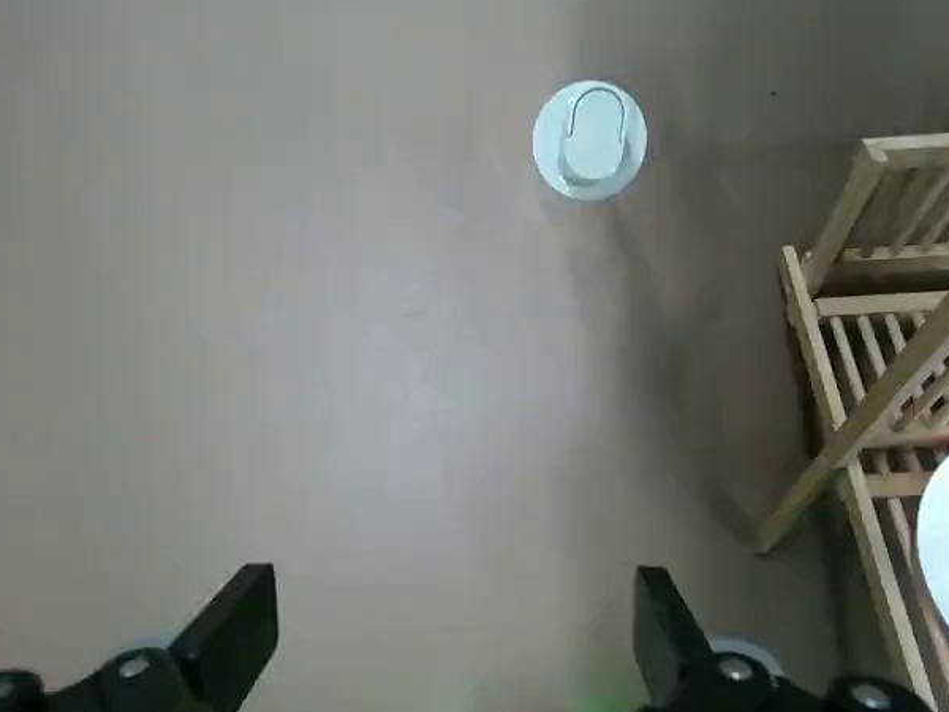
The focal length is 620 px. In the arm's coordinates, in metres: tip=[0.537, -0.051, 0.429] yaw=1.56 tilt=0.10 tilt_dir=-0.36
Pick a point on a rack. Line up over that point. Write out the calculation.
Rack: at (892, 401)
Going straight down, the gripper lands at: (506, 329)
Offset right in the picture ≈ 0.240 m
Offset up in the picture ≈ -0.014 m
Picture right, in the arm's axes = (cos(yaw), sin(yaw)) = (cos(1.56), sin(1.56)) = (0.011, 1.000)
Picture up, in the arm's axes = (-sin(yaw), cos(yaw)) = (-1.000, 0.011)
Move = offset right × picture right + offset up × picture up = 0.240 × (0.011, 1.000) + (-0.014) × (-1.000, 0.011) = (0.017, 0.240) m
Target = tip + move = (0.537, -0.051) + (0.017, 0.240) = (0.554, 0.189) m
Length of the move = √(0.017² + 0.240²) = 0.241 m
Lined up to begin with (within 0.02 m)? 0.241 ≥ 0.02, so no
